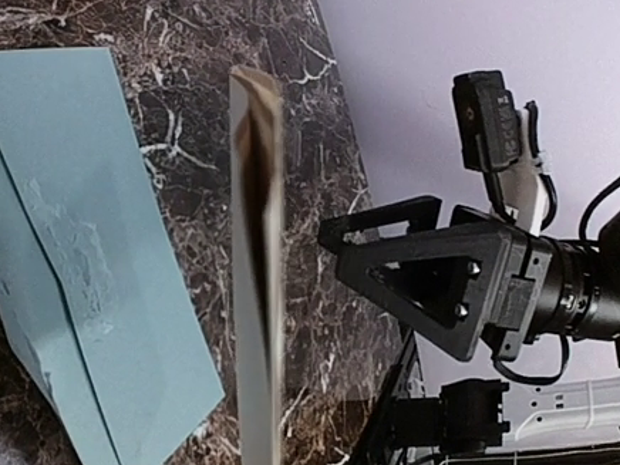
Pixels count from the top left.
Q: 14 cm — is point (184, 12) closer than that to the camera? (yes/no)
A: No
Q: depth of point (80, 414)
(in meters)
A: It's 0.189 m away.
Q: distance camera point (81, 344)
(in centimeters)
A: About 19.7 cm.
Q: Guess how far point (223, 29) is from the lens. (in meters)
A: Roughly 0.367 m.
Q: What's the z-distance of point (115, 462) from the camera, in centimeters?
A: That's 20.1 cm.
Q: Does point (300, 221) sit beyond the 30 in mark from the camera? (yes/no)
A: No
